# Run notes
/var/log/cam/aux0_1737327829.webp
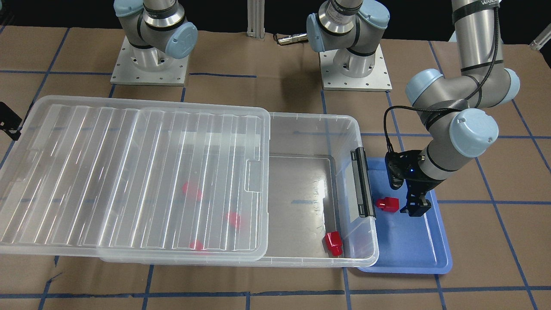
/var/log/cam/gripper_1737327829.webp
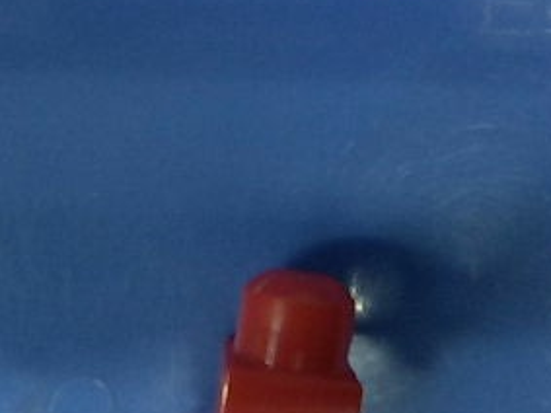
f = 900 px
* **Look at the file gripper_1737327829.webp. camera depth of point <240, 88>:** 21.1 centimetres
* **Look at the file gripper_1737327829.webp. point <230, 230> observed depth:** 21.5 centimetres
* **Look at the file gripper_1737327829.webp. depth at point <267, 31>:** 21.0 centimetres
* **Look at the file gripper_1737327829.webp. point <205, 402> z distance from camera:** 22.0 centimetres
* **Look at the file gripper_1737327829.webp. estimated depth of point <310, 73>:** 21.2 centimetres
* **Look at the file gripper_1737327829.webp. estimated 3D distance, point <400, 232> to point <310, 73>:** 4.4 centimetres
